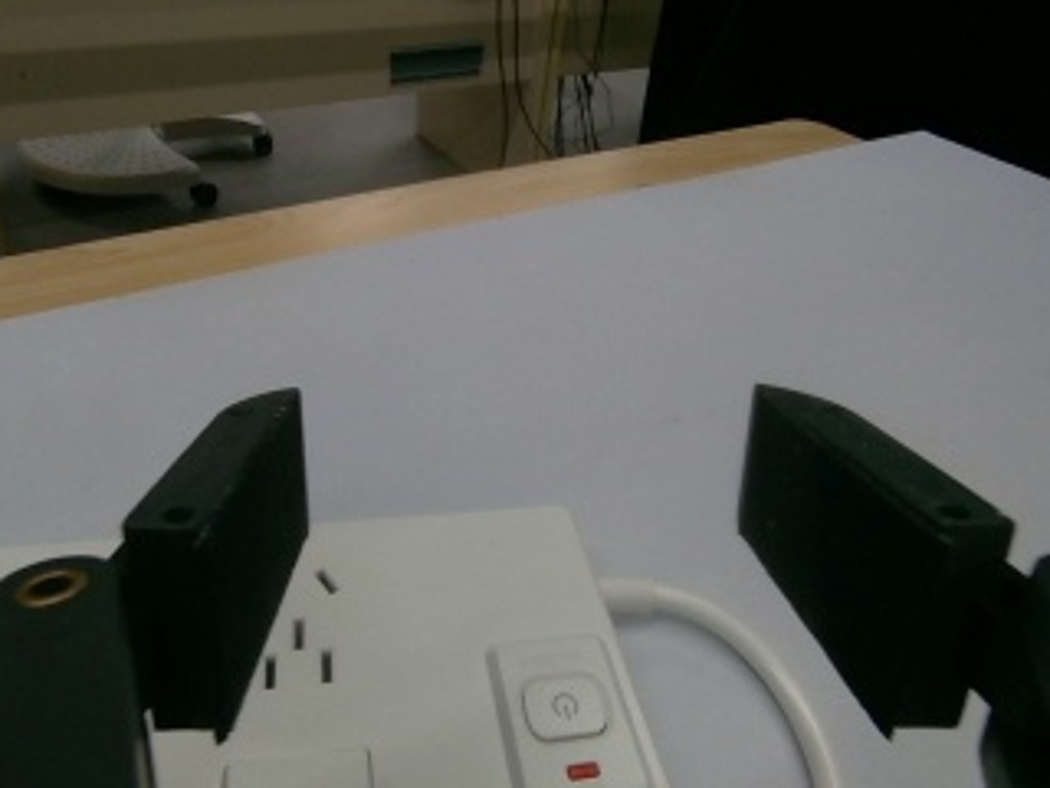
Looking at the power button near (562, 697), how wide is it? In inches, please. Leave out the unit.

0.5

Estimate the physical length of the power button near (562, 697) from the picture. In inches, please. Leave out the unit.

0.7

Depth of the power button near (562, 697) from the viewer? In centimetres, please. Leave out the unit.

16.0

